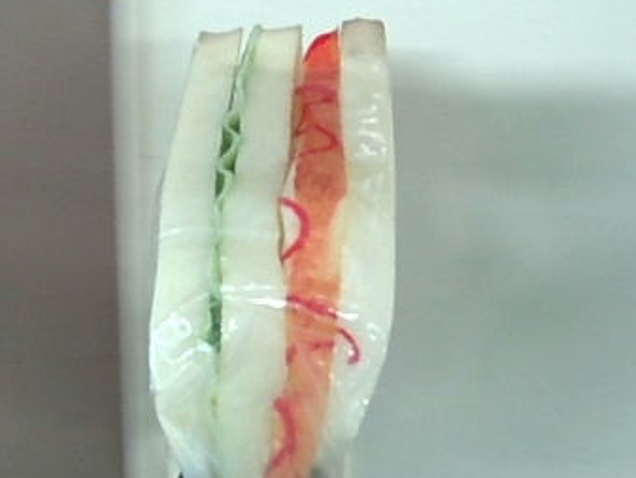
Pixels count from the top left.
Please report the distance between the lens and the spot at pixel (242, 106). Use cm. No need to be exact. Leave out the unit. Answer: 14
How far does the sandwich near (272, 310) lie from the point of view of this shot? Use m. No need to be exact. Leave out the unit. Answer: 0.12
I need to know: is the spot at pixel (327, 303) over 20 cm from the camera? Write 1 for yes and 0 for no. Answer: 0
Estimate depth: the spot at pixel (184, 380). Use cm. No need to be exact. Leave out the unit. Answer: 12
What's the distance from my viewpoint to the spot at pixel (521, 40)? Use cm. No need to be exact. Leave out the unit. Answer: 24
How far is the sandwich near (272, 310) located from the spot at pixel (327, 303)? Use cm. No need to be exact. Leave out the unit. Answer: 1
